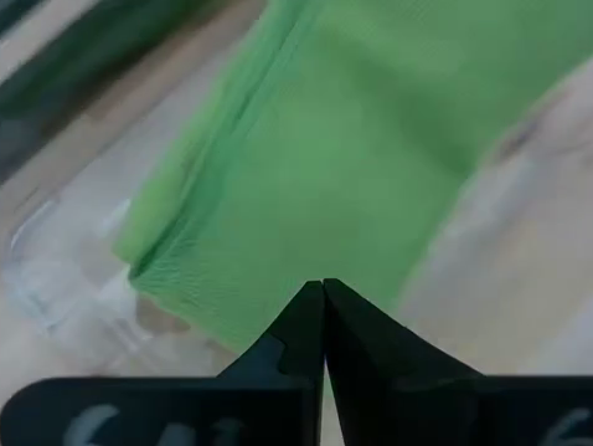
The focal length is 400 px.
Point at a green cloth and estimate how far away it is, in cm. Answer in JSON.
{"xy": [371, 93], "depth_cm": 17.5}
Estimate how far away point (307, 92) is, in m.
0.173
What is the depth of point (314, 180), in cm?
17.2
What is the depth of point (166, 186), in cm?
16.5
